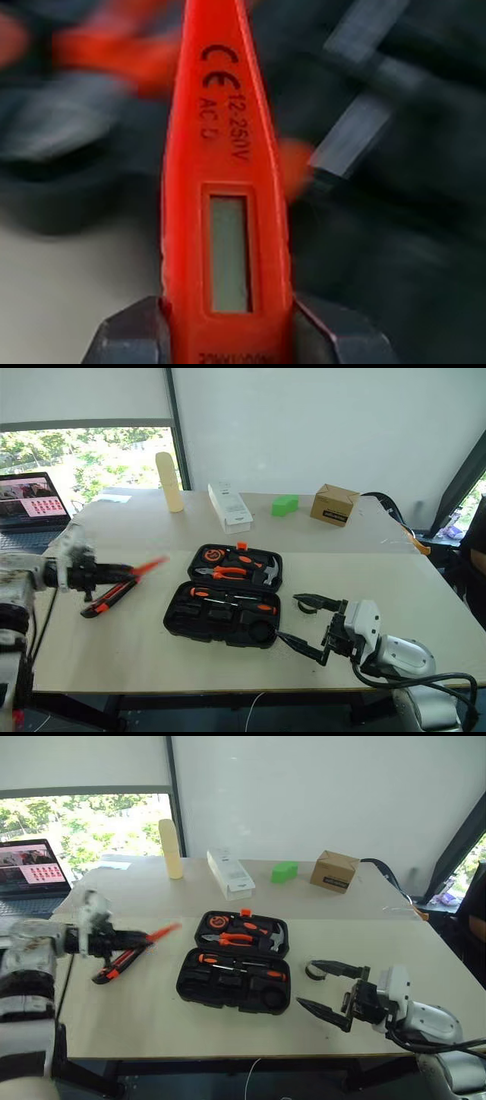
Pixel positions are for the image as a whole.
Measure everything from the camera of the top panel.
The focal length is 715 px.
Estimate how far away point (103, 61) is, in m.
0.258
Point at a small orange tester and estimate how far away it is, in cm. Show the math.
Location: (230, 262)
Edges: (164, 237), (286, 231)
Span in pixels = √((286 - 164)² + (237 - 231)²) = 122 px
Real span ≈ 1.6 cm
Depth = focal length × real span / span in pixels = 715 × 1.6 / 122 = 9.4 cm
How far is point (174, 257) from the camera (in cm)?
9.2
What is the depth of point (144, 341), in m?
0.079
